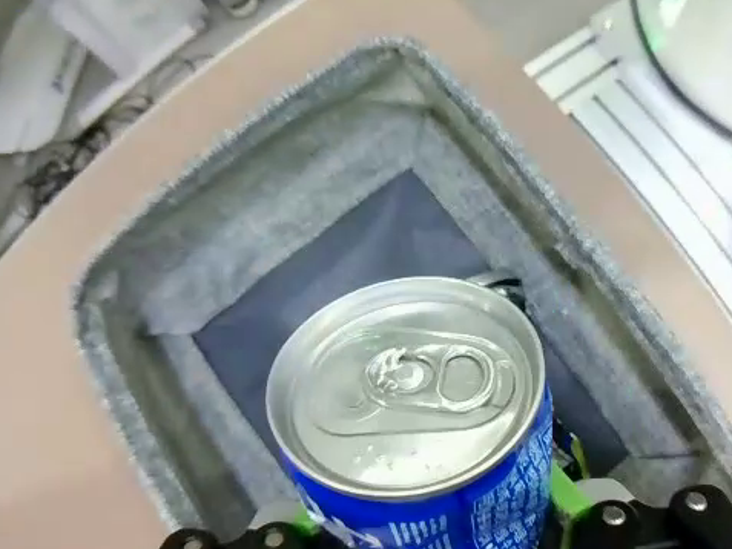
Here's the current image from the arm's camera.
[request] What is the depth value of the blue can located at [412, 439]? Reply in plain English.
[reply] Approximately 0.095 m.
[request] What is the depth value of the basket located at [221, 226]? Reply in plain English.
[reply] Approximately 0.306 m.
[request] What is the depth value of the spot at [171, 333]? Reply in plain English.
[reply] Approximately 0.312 m.
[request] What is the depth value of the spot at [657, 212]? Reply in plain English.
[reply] Approximately 0.418 m.
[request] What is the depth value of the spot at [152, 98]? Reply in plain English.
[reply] Approximately 1.450 m.
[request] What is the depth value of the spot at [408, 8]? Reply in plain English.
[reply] Approximately 0.341 m.
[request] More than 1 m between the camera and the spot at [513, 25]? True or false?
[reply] True.
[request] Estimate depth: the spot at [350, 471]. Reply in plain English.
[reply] The spot at [350, 471] sits about 0.093 m away.
